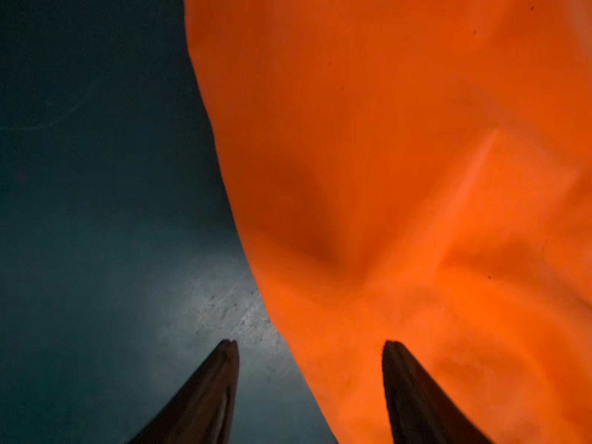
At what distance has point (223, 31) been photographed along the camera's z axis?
12.4 cm

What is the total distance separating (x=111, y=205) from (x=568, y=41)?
0.277 meters

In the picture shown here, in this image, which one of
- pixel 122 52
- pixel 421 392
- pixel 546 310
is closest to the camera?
pixel 421 392

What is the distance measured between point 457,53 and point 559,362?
20.9 centimetres

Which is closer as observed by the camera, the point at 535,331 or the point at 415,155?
the point at 415,155

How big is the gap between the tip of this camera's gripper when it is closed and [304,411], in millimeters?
111

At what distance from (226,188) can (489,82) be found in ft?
0.524

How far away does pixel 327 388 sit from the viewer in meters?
0.163

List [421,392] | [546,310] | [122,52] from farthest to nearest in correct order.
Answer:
[546,310], [122,52], [421,392]

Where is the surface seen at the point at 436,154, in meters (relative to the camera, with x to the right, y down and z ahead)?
(0.079, -0.035, 0.132)

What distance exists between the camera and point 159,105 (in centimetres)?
13.3

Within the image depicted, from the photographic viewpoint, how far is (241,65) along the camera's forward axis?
0.418 feet

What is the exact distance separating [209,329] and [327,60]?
0.158m

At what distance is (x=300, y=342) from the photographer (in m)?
0.156

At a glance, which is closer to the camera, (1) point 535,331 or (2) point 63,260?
(2) point 63,260

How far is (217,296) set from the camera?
0.153 m

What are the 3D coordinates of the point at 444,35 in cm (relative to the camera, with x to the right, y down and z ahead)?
(8.2, -9.6, 12.9)

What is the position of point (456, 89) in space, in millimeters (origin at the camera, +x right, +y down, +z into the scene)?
(90, -69, 131)

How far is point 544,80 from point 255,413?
0.881 ft

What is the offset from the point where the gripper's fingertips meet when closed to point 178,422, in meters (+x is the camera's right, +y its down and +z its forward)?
(-0.034, -0.004, -0.034)

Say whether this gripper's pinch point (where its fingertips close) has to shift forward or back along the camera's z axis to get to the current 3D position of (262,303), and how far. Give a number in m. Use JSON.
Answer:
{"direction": "forward", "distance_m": 0.063}

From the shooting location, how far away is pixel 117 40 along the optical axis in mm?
126

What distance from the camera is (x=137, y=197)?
13.8 cm

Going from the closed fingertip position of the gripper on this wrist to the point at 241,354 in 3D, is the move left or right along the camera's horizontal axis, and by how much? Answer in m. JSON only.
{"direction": "left", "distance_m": 0.040}

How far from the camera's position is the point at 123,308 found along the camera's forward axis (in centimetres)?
14.6

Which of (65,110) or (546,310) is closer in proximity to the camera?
(65,110)

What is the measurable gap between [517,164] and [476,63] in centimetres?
6.0
